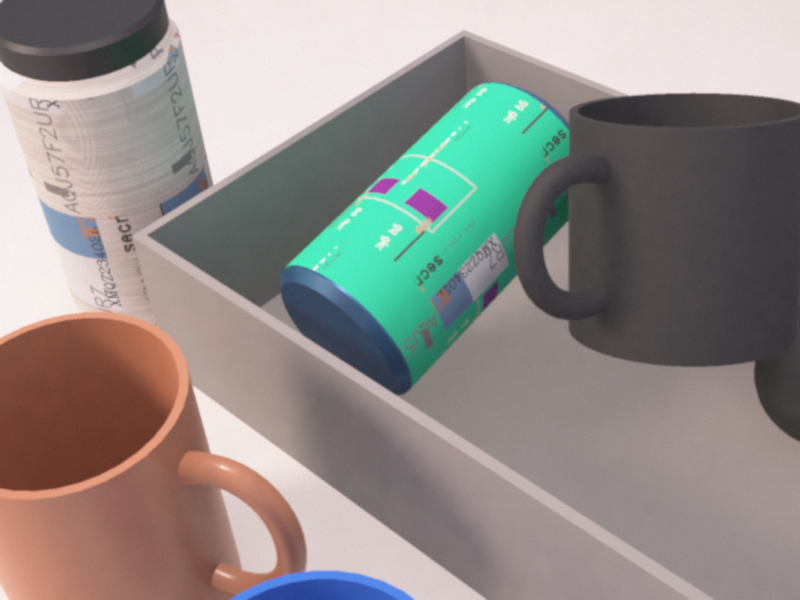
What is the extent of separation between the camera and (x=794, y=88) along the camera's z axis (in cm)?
66.5

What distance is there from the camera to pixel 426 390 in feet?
1.687

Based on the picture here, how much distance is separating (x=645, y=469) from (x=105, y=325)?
211 millimetres

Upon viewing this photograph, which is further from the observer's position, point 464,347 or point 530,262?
point 464,347

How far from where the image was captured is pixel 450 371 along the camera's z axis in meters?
0.521

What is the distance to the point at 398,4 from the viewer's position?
0.768 meters

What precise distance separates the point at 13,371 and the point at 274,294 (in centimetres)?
16.9

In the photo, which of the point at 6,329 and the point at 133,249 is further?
the point at 6,329

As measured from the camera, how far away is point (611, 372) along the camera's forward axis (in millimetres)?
513

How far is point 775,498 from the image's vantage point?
0.459 m

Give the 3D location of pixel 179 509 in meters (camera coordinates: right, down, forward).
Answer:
(-0.070, 0.066, 0.388)

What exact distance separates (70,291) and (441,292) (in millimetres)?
203

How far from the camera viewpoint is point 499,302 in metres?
0.551

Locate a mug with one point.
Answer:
(139, 507)

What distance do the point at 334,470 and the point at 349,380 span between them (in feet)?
0.208

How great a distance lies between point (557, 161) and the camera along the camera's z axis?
40.2 cm

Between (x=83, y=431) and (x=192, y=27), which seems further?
(x=192, y=27)

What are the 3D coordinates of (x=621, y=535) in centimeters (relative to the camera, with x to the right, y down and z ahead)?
(8.1, 8.7, 45.2)
